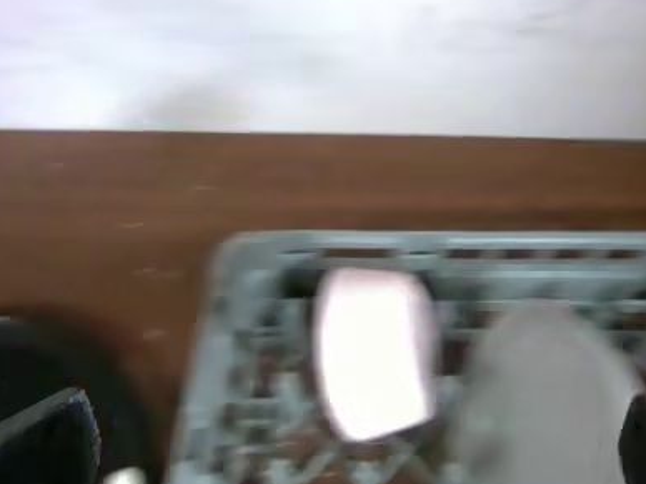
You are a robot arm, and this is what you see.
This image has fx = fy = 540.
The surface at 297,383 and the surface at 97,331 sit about 191 millimeters from each other.
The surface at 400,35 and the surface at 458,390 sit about 321 millimeters from each other.
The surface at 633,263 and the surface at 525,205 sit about 134 millimeters from each other.
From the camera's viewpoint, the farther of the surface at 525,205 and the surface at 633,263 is the surface at 525,205.
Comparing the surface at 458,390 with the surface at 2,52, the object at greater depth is the surface at 2,52.
